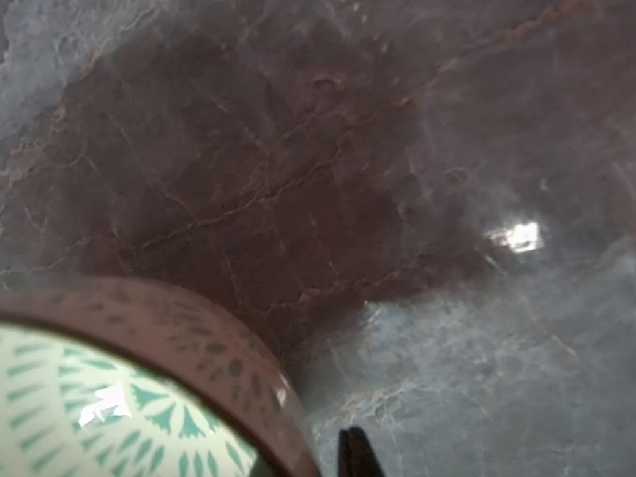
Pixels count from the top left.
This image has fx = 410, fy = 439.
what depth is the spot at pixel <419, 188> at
11.2 cm.
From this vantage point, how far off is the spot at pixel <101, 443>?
Close to 12.6 cm.
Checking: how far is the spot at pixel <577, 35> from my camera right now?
Close to 9.4 cm.
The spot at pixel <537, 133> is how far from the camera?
10.3 cm or so.
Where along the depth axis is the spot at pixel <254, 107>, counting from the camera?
Depth: 11.0 cm.
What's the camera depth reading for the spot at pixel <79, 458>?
About 12.2 cm.
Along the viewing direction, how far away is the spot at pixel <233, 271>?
13.0 cm from the camera.
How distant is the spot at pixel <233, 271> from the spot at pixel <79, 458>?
I'd say 6.7 cm.
